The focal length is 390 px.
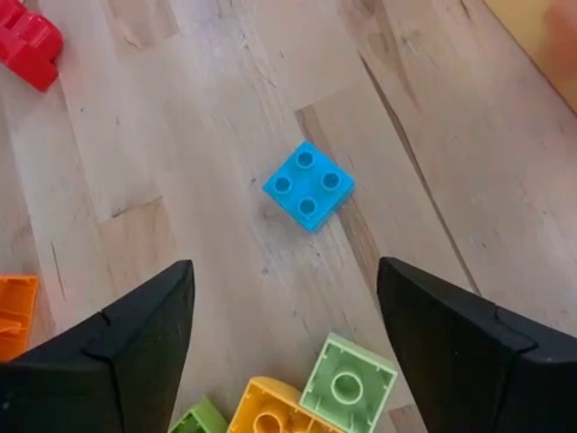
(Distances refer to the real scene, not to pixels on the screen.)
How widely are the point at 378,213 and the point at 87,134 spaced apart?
0.598 feet

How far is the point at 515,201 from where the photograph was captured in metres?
0.189

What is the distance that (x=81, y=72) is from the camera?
0.244 m

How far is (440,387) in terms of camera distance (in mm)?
80

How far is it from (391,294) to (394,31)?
0.164m

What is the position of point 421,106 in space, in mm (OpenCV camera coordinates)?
(66, -56, 203)

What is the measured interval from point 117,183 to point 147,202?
0.96 inches

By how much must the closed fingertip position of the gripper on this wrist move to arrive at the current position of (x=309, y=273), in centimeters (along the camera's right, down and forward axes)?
(0.9, 1.1, 9.1)

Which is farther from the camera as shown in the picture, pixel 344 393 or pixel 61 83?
pixel 61 83

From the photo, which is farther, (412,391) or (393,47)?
(393,47)

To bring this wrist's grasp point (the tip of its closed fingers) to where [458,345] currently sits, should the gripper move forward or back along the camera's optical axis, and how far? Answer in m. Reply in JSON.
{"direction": "back", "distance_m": 0.036}

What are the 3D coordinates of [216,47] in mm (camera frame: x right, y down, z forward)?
(-43, -100, 228)

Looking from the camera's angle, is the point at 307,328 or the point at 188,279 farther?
the point at 307,328

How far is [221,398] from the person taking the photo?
0.200 m

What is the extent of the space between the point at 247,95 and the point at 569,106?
15.8cm

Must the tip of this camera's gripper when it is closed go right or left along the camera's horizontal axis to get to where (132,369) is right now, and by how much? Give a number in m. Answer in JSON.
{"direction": "left", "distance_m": 0.028}

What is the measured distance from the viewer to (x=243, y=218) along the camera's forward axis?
0.693 feet

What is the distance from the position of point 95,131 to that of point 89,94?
0.026 m

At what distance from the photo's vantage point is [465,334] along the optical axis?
0.235 ft

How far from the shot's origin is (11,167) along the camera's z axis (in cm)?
24.4

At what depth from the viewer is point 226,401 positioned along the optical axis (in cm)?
19.9

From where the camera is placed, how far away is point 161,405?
7.8cm

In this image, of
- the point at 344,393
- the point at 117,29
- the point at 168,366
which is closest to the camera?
the point at 168,366

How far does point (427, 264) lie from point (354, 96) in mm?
93

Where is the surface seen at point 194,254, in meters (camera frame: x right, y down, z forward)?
(-0.052, 0.021, 0.213)

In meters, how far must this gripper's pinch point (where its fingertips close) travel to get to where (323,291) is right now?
0.092

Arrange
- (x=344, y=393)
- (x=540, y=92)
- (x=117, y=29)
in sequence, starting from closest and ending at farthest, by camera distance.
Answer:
(x=344, y=393) → (x=540, y=92) → (x=117, y=29)
